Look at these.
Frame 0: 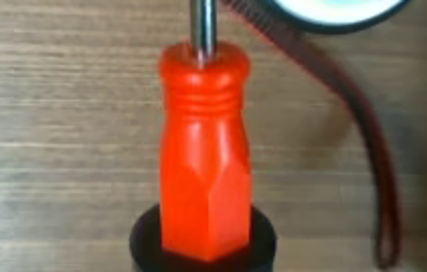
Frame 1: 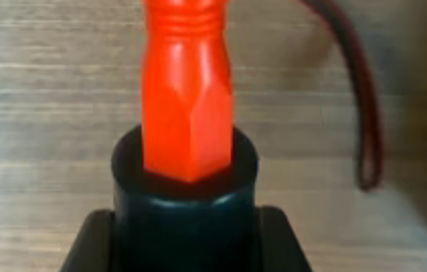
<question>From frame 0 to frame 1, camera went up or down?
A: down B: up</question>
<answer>A: down</answer>
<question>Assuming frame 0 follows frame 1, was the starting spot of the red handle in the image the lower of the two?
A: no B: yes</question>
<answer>A: no</answer>
